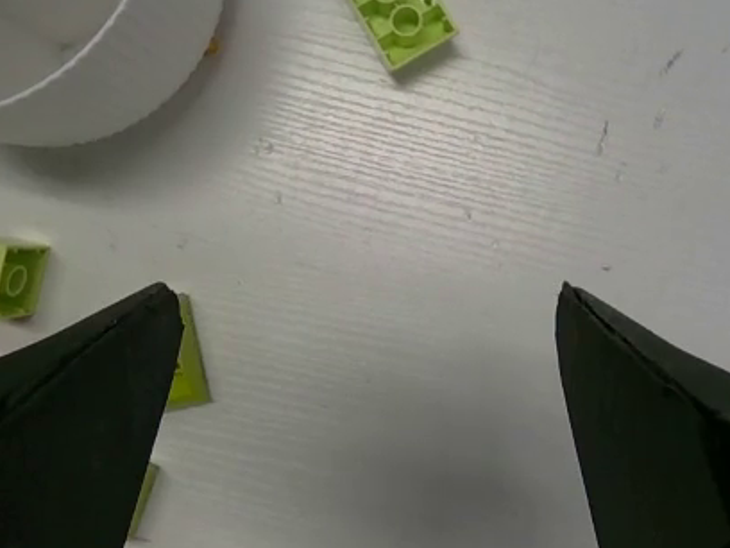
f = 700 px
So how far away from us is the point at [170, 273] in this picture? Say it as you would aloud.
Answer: thirty-one centimetres
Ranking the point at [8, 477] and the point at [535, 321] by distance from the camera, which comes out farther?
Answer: the point at [535, 321]
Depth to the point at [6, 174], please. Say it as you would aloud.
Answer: thirty-two centimetres
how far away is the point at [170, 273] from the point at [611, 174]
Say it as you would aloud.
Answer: nineteen centimetres
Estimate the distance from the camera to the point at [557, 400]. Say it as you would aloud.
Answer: thirty centimetres
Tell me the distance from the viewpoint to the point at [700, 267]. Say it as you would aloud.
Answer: twenty-nine centimetres
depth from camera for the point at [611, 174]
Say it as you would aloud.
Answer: twenty-nine centimetres
